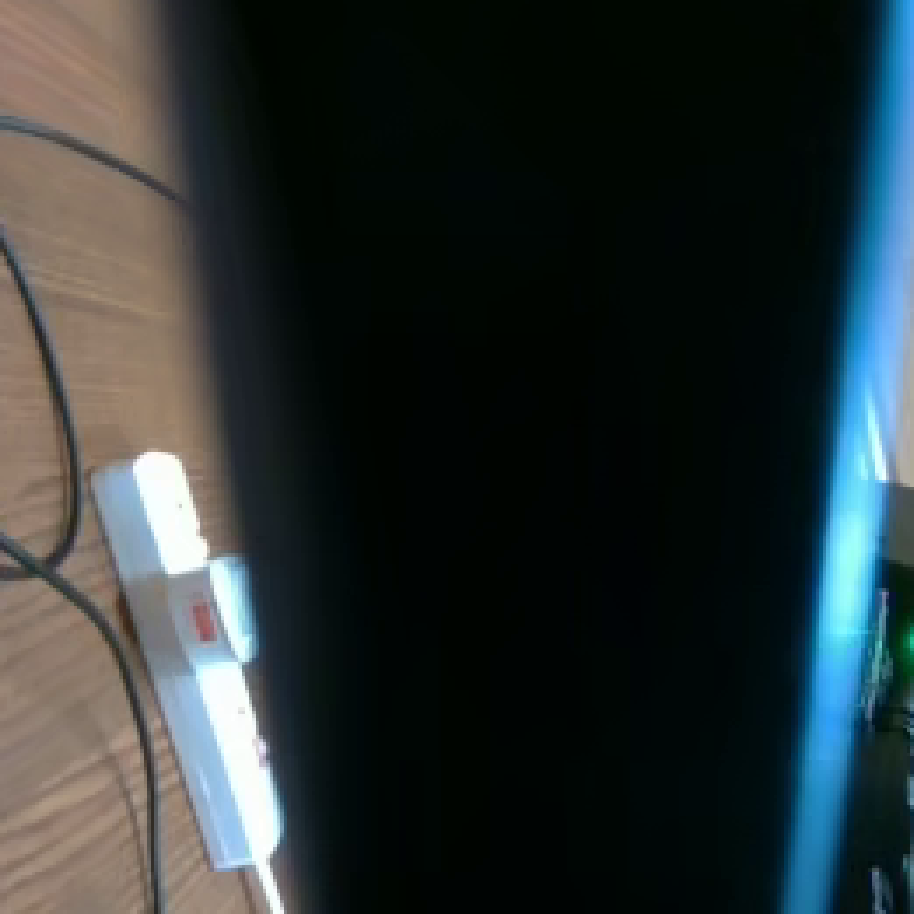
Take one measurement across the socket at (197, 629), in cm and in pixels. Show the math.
True size: about 20.8 cm
Edges: (145, 453), (267, 859)
Apparent size = sqrt((267 - 145)^2 + (859 - 453)^2) = 424 px
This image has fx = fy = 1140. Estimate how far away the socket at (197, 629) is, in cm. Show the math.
Depth = focal length * true size / apparent size = 1140 * 20.8 / 424 = 55.9 cm
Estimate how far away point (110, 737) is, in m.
0.490
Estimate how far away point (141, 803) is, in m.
0.504
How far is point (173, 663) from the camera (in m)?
0.536
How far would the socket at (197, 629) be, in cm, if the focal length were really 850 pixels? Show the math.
Depth = focal length * true size / apparent size = 850 * 20.8 / 424 = 41.7 cm
